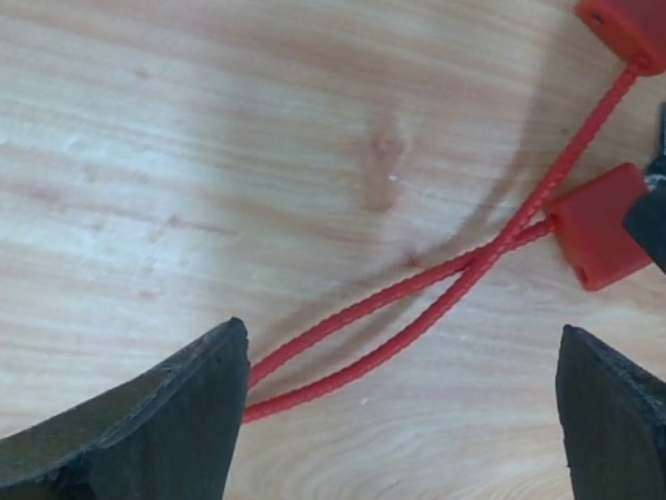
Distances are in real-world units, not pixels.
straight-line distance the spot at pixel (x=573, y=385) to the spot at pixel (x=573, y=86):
124 millimetres.
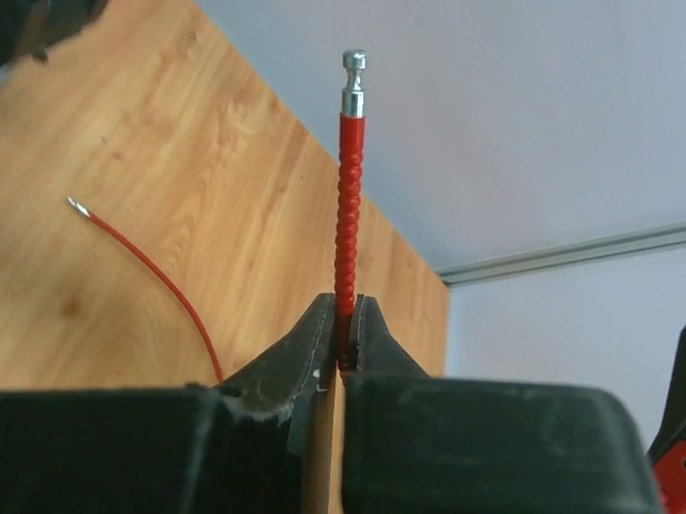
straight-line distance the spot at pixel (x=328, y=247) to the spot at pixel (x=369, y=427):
568 millimetres.
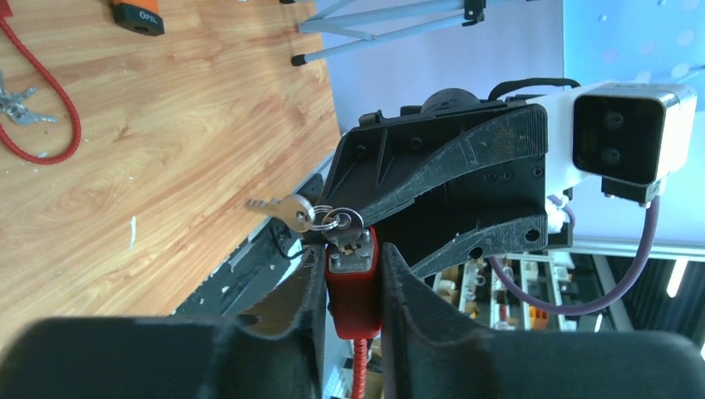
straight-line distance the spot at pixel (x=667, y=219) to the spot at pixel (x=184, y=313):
925 millimetres.
